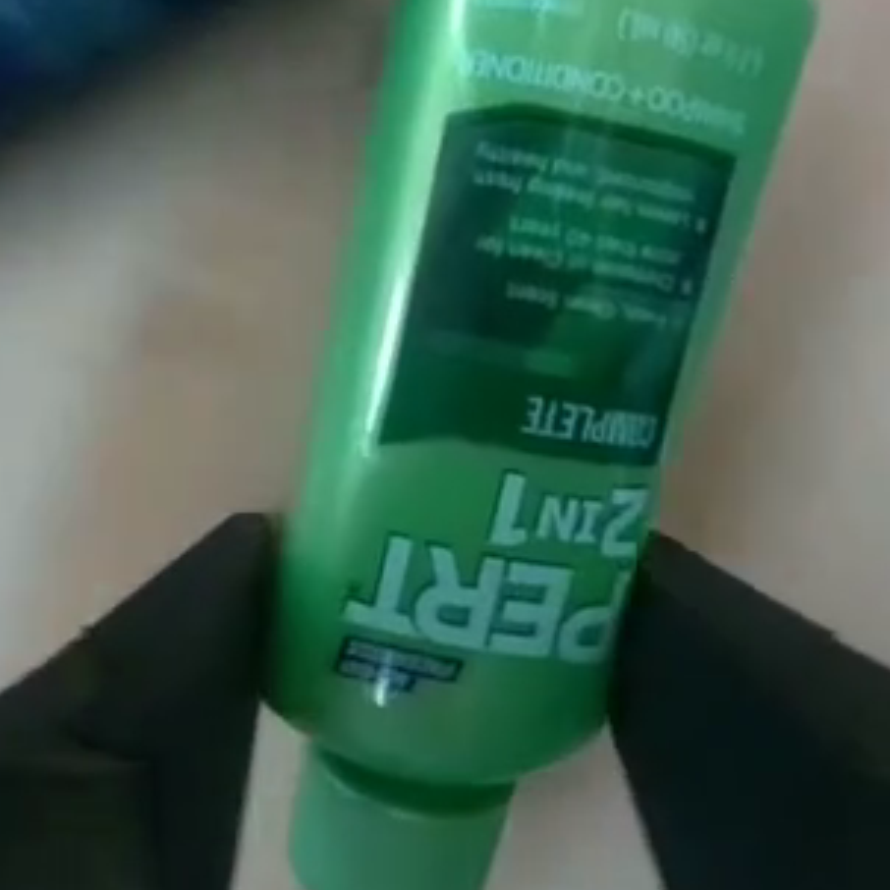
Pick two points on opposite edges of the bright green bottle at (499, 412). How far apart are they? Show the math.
Actual span ≈ 3.1 cm
Opposite edges: (319, 376), (668, 446)
Span in pixels = √((668 - 319)² + (446 - 376)²) = 356 px
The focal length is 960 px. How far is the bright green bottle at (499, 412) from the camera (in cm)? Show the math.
Distance from the camera = focal length · actual span / span in pixels = 960 · 3.1 / 356 = 8.4 cm
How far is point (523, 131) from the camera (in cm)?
7.4
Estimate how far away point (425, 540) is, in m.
0.081
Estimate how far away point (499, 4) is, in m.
0.073
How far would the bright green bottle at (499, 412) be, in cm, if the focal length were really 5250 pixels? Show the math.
Distance from the camera = focal length · actual span / span in pixels = 5250 · 3.1 / 356 = 45.7 cm
